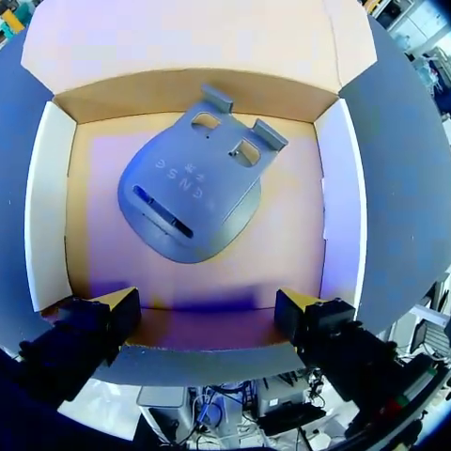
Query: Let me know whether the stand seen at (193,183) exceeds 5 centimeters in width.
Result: Yes.
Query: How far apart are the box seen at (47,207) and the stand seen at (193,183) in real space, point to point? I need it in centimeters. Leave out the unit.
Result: 10.1
